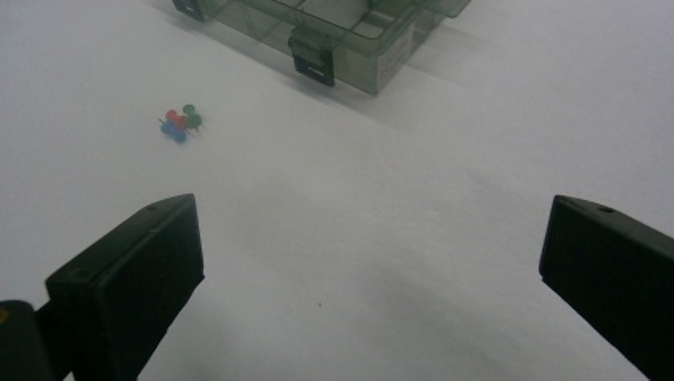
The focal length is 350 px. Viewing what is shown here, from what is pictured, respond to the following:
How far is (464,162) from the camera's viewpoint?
17.7cm

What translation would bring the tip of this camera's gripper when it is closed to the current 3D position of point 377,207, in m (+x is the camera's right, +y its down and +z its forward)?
(0.011, 0.002, 0.058)

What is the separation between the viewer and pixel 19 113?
226mm

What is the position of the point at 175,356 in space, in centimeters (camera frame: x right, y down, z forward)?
(-6.9, 7.2, 14.8)

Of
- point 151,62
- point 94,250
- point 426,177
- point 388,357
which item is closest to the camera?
point 94,250

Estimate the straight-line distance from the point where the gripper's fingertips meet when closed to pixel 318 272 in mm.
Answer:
58

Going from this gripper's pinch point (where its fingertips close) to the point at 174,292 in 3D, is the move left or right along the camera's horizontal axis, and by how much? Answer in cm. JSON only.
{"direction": "left", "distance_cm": 4.5}

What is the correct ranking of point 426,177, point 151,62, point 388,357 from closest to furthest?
point 388,357 < point 426,177 < point 151,62

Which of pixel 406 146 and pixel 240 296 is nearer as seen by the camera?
pixel 240 296

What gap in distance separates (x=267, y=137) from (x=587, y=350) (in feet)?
0.581

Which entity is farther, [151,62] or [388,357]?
[151,62]

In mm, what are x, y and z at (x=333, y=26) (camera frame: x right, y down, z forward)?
(-2, -80, 169)

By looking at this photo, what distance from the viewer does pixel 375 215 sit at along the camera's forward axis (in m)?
0.169

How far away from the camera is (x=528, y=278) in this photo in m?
0.149

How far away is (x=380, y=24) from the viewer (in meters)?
0.228

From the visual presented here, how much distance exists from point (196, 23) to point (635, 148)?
0.282m

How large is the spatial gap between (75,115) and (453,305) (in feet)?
0.821

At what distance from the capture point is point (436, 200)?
16.9cm

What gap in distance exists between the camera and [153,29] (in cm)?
25.3

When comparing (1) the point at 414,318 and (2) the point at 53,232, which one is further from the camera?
(2) the point at 53,232

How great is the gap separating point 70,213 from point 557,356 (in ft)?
0.799

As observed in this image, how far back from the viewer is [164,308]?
0.073 m

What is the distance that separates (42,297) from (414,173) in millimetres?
193

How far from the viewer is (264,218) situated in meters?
0.174

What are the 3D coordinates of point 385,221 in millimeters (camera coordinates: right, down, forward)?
(24, 15, 167)

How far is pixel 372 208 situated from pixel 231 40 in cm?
16.0

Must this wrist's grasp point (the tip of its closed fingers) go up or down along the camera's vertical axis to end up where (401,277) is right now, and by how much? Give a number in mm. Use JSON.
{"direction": "down", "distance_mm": 32}
